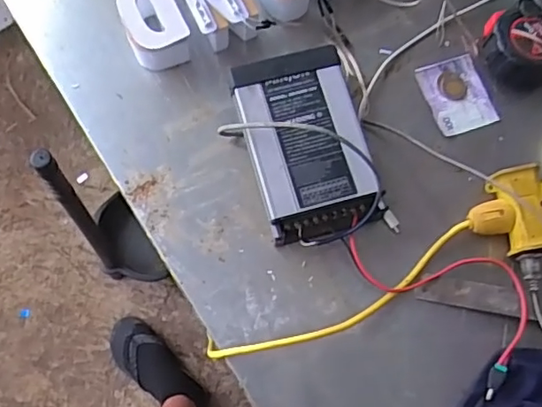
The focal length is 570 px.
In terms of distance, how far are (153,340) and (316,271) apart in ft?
2.580

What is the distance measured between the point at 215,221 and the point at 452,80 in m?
0.305

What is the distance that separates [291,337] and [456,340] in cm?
15.6

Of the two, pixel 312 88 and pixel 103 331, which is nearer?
pixel 312 88

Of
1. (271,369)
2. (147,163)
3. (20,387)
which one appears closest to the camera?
(271,369)

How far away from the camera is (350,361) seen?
1.735 ft

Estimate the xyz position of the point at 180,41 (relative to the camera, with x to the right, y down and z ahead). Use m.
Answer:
(-0.093, -0.167, 0.587)

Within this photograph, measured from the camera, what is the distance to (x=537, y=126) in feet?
2.074

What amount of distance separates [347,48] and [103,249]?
2.492ft

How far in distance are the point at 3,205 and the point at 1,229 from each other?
2.38 inches

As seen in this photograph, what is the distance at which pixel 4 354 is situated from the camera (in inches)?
49.27

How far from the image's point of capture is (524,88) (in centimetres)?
61.8

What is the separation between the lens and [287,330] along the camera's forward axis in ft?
1.759

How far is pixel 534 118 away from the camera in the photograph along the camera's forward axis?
63.0cm

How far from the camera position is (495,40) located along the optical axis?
0.611 meters

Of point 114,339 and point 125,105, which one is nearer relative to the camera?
point 125,105

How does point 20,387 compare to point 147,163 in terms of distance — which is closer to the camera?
point 147,163

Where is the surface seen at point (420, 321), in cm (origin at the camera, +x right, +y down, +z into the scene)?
(14.2, 11.3, 54.4)

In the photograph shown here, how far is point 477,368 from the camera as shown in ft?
1.731

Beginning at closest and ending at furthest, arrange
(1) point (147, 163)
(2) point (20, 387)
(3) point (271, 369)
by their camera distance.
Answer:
(3) point (271, 369) → (1) point (147, 163) → (2) point (20, 387)

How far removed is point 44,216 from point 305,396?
40.02 inches

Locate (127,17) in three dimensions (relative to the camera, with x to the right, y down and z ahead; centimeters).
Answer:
(-14.6, -19.0, 58.2)

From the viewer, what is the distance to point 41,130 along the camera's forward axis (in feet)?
4.683
